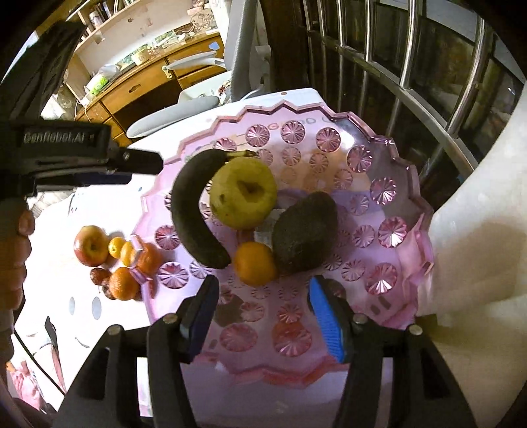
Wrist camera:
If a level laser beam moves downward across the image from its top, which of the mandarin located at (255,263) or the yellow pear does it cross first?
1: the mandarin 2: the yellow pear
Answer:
2
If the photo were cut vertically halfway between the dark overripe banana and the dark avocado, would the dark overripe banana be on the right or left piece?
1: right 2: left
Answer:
2
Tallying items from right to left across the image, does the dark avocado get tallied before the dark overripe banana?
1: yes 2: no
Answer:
1
